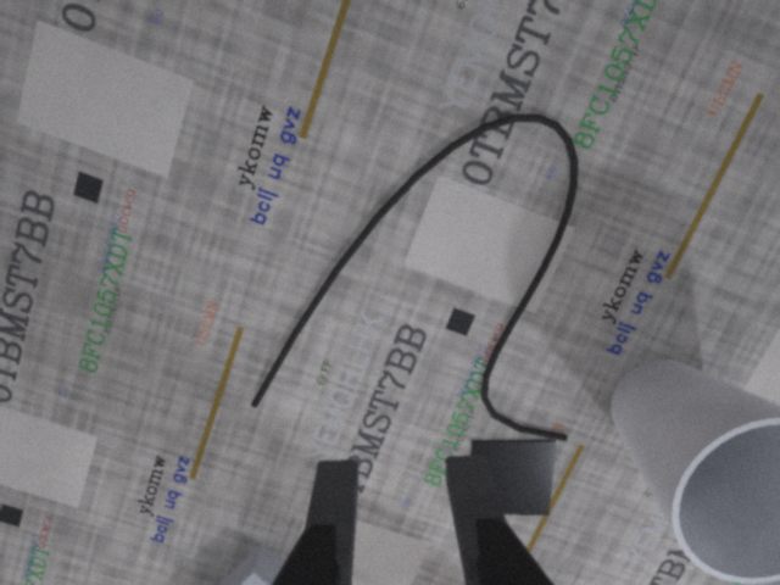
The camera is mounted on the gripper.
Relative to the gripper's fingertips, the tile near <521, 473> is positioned 84 mm to the right, 123 mm down and 188 mm forward.
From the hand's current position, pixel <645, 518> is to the right.
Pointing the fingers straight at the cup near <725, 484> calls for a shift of 185 mm to the right and 102 mm down.
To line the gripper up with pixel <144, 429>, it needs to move 155 mm to the left.
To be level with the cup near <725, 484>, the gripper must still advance 143 mm.
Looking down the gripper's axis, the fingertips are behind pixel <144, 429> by 192 mm.
